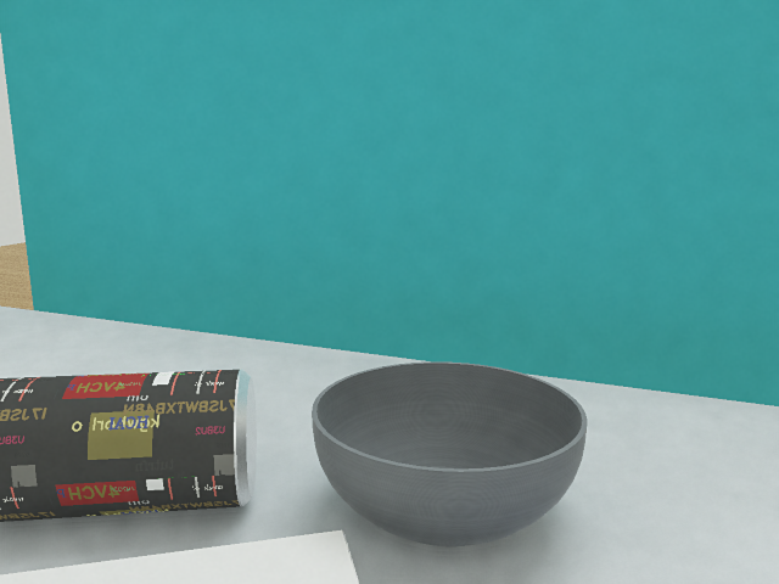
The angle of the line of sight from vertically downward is 77 deg.
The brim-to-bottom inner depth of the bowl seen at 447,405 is 5.0 centimetres.
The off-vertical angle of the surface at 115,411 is 49 deg.
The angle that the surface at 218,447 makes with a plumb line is 18 deg.
